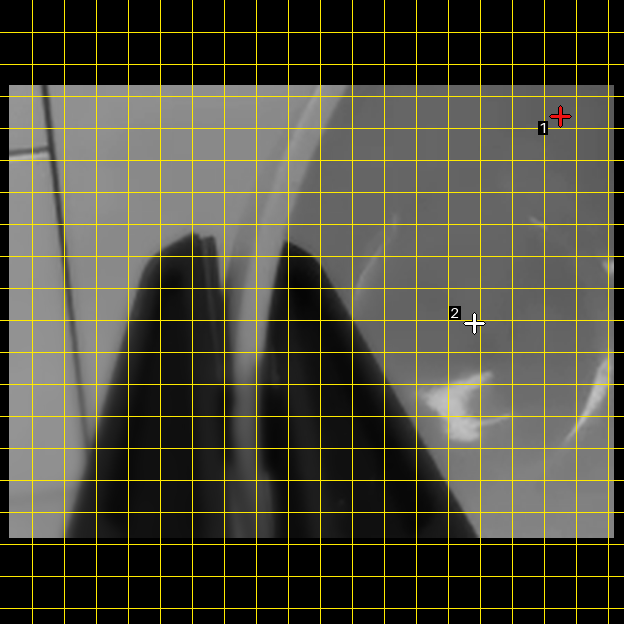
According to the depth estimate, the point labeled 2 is 175 millimeters from the camera.
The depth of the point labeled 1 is 161 millimeters.
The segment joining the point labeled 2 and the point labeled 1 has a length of 39 millimeters.
